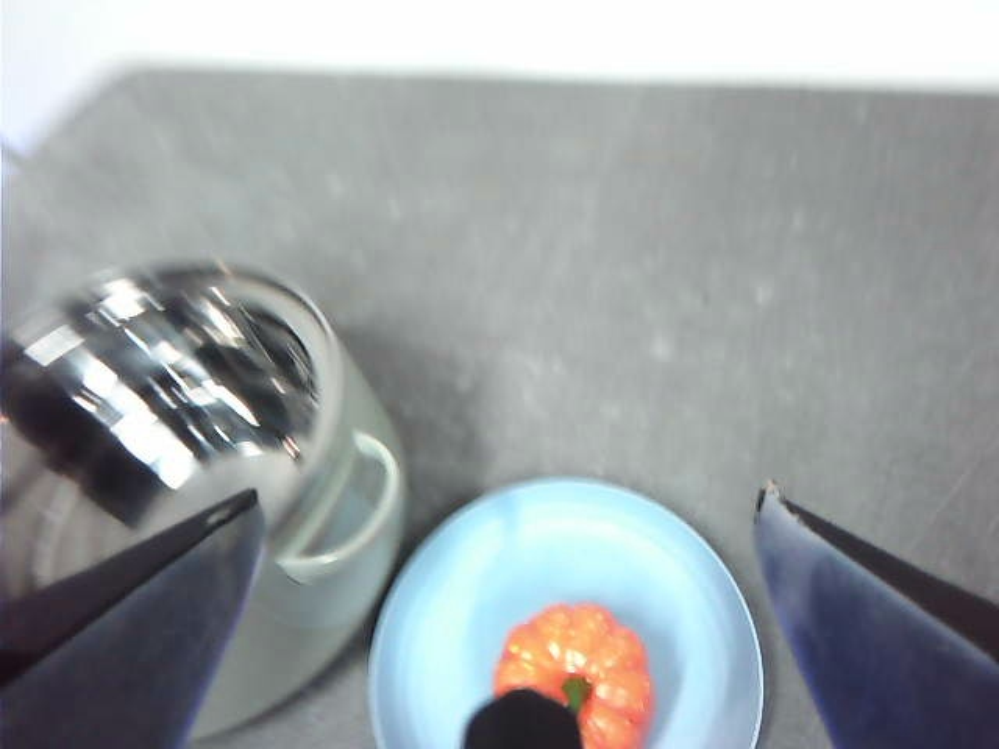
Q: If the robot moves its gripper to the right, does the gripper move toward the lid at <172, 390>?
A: No
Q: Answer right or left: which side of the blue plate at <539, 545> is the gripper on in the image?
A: left
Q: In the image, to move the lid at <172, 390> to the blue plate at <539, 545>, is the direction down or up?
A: down
